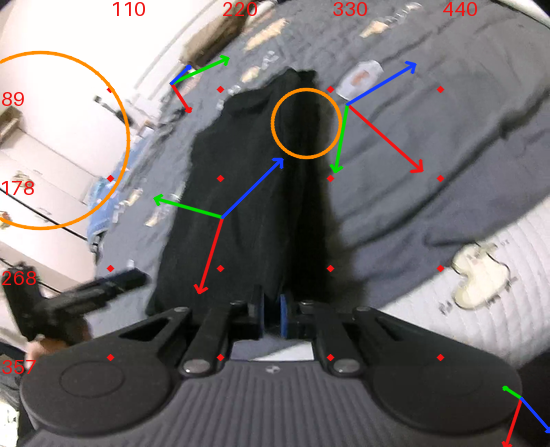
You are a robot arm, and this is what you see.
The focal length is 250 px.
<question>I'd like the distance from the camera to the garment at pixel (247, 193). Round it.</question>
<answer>24 centimetres</answer>
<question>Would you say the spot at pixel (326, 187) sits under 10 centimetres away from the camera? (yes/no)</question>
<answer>no</answer>
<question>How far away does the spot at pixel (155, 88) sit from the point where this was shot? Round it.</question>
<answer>161 centimetres</answer>
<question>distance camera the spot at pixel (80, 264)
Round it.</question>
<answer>166 centimetres</answer>
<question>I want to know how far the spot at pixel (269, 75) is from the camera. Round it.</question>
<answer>46 centimetres</answer>
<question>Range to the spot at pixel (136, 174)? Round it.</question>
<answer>85 centimetres</answer>
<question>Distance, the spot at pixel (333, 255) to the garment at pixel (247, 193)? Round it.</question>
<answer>10 centimetres</answer>
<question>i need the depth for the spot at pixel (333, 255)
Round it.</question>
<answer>20 centimetres</answer>
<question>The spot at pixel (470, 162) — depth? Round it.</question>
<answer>14 centimetres</answer>
